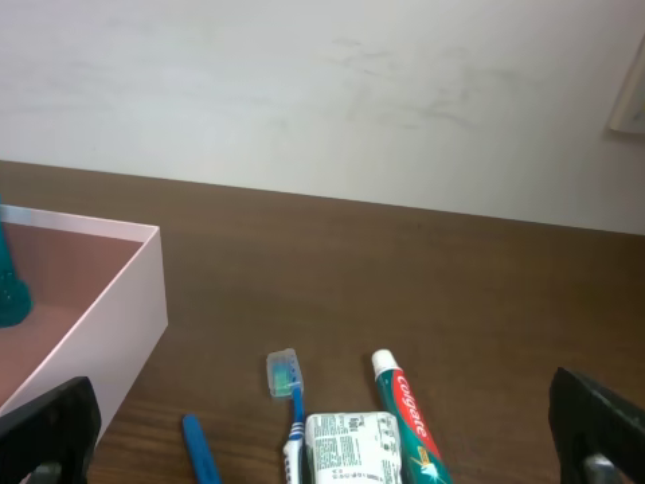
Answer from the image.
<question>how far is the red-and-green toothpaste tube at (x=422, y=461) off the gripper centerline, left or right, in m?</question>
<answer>Right 0.067 m.</answer>
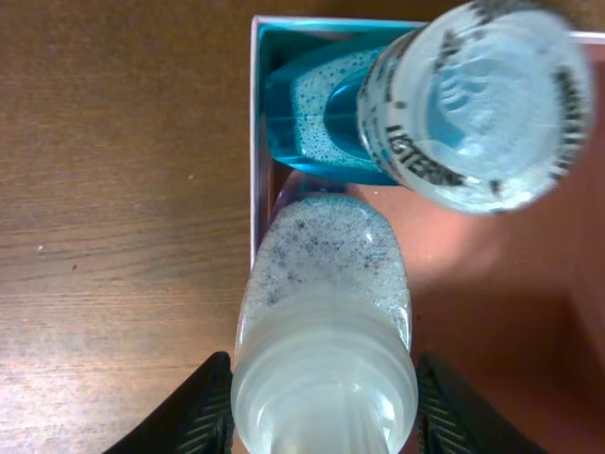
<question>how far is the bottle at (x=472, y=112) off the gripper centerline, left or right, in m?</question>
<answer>Right 0.022 m.</answer>
